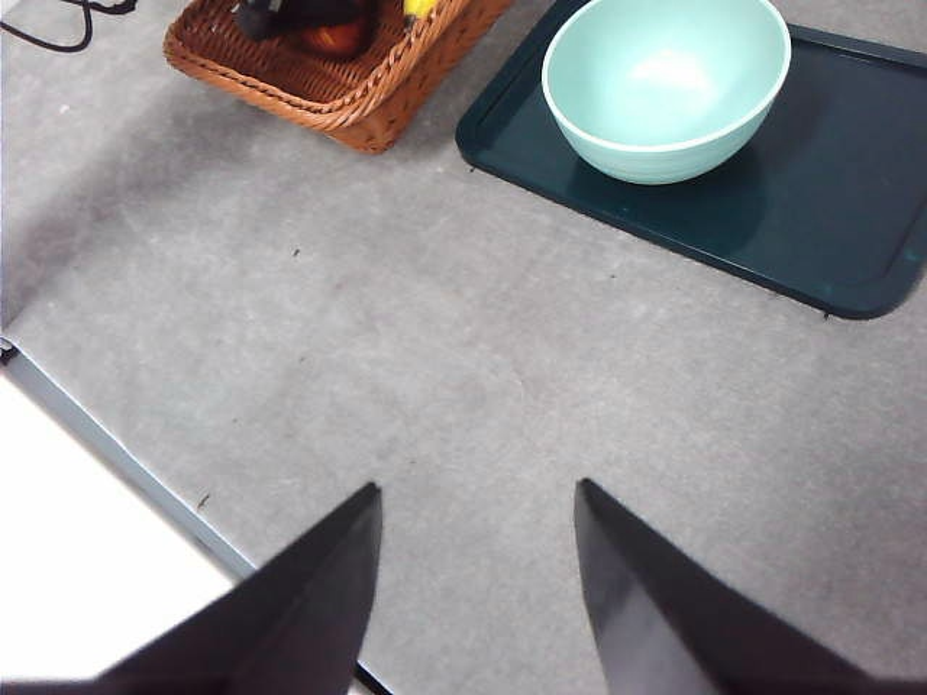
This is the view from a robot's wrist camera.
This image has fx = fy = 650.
Question: how far to strafe and how far to raise or lower to aim at the tray seen at (813, 216)
A rough figure will do.
Answer: 170 millimetres to the right and 13 millimetres up.

Question: What vertical jog, in the end effector's frame, puts the fingertips in line with the teal bowl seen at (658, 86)? A rough figure will do.
Answer: The teal bowl is 75 millimetres up.

Question: Robot self-check: advance 230 millimetres in gripper direction; still short of the teal bowl?
Answer: Yes.

Question: How far laterally do the gripper fingers have to travel to be aligned with the teal bowl? A rough figure will do.
Answer: About 107 millimetres to the right, I think.

Question: From the camera, how far is the tray seen at (813, 216)? A rough figure will do.
Answer: 331 millimetres, roughly.

